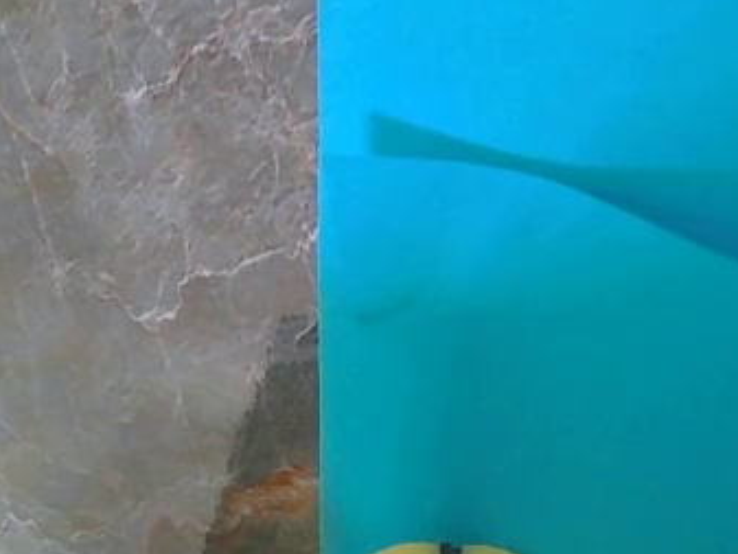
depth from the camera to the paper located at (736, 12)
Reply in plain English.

I'd say 2.4 inches.

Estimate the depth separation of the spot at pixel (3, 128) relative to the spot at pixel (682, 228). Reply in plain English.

3.2 inches.

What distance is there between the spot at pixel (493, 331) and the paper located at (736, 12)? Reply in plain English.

It's about 1.4 inches.

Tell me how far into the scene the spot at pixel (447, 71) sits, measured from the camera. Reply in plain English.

Its depth is about 3.1 inches.

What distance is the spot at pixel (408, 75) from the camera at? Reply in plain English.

Around 3.2 inches.

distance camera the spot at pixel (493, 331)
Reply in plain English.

It's roughly 3.2 inches from the lens.

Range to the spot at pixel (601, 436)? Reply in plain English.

It's roughly 3.0 inches from the lens.

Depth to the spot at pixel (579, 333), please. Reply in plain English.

About 3.0 inches from the camera.

